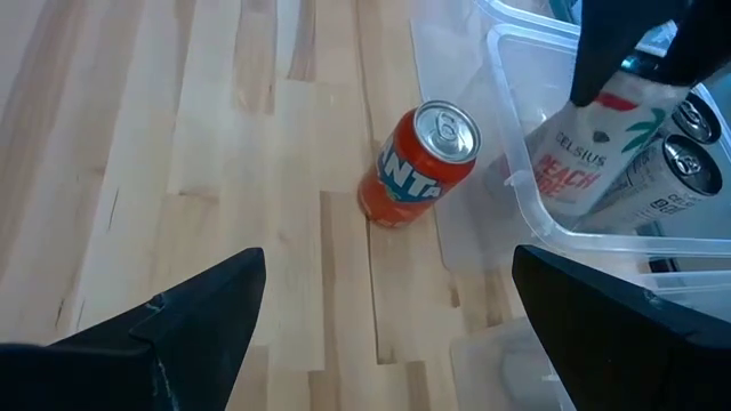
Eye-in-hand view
Turn the picture a full 360 degrees. Is the black-topped can at x=671, y=178 now to the left or right of the red can at x=425, y=161?

right

Which direction would be a mistaken instruction for sliding from the black-topped can at x=671, y=178 over to the red can at x=425, y=161 in this image, right or left?

right

